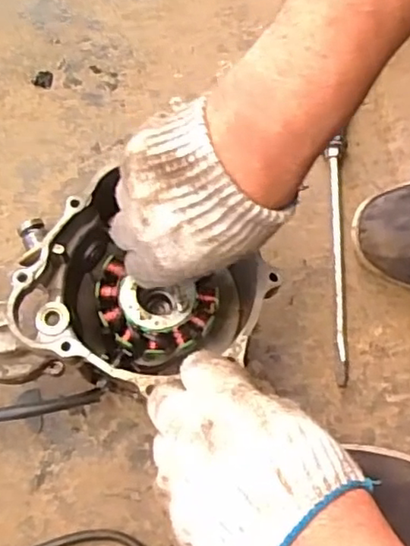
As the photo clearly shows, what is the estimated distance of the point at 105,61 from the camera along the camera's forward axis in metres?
0.564

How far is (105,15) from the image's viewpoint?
581mm

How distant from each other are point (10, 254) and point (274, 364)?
0.229 m

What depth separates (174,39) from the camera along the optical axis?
58.5 cm

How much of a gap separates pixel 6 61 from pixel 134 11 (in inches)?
5.41

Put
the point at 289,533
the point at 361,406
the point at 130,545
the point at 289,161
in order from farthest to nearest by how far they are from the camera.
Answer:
1. the point at 361,406
2. the point at 130,545
3. the point at 289,161
4. the point at 289,533

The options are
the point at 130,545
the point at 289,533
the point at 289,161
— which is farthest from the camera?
the point at 130,545

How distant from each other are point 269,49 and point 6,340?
9.31 inches

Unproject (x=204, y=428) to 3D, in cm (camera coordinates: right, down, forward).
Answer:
(-0.1, 7.5, 30.4)

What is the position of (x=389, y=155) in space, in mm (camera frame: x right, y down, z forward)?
(169, -109, 560)

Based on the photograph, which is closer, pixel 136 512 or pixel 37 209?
pixel 136 512

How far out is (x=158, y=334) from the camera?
0.425 m

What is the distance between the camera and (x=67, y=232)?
41.1cm

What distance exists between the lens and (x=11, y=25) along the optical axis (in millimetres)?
567

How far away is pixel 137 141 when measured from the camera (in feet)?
1.129

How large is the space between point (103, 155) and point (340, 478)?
0.347 metres

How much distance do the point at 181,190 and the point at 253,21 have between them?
1.153ft

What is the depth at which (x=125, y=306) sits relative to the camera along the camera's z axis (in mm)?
430

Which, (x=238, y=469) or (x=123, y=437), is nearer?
(x=238, y=469)

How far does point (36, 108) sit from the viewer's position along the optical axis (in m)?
0.539

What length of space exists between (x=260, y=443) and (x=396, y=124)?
386mm

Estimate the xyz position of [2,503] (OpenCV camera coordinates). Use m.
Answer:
(-0.142, 0.161, 0.432)

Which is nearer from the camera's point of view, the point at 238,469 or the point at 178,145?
the point at 238,469
